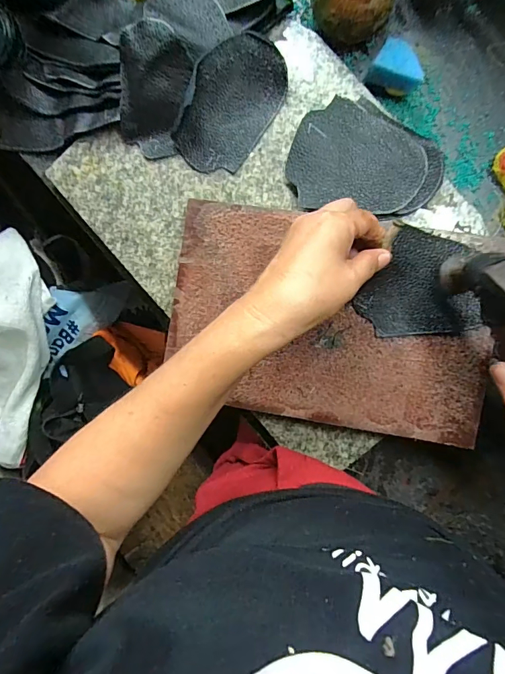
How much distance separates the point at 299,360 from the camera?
14.69 inches

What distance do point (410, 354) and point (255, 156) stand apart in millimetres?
227

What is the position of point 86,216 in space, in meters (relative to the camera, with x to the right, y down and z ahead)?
(-0.163, -0.118, 0.413)

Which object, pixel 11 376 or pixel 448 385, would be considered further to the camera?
pixel 11 376

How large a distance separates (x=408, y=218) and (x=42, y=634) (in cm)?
37.9

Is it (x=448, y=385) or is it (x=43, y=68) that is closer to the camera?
(x=448, y=385)

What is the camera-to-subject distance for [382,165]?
36.4 centimetres

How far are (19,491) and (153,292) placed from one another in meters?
0.21

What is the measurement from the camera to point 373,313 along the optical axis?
36.0 centimetres

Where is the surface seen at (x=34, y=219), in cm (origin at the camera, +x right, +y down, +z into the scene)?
(-37.2, -20.0, 71.9)

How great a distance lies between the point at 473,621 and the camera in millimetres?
253

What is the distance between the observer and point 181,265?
0.38 meters

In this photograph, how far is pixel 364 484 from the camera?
40.4 cm

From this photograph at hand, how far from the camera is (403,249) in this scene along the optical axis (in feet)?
1.14

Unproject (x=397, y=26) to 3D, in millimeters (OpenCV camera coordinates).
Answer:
(133, -285, 384)

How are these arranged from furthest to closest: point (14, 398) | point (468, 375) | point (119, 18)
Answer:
point (14, 398) → point (119, 18) → point (468, 375)

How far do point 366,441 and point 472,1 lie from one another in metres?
0.41

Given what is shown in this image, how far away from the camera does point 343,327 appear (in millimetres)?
366

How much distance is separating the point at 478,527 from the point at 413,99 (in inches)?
15.97

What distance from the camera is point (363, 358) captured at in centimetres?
36.6

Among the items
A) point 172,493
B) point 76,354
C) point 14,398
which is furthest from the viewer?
point 172,493

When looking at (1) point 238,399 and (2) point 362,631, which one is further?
(1) point 238,399

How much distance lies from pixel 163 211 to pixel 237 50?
5.97 inches
